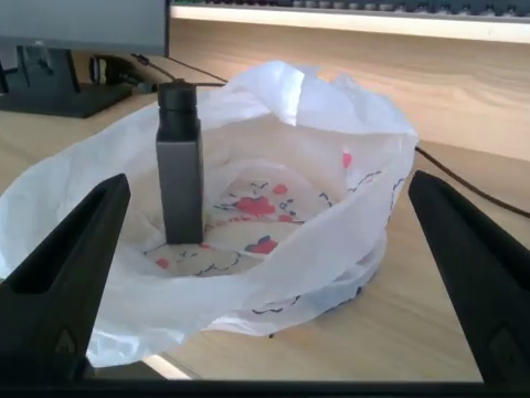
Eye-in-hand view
Work out how long the black bottle located at (179, 156) is.
A) 5.4 inches
B) 2.2 inches
C) 1.4 inches
D) 3.4 inches
A
Is the black bottle located at (179, 156) small enough across to fit a 0.6 inches opening?
A) Yes
B) No
B
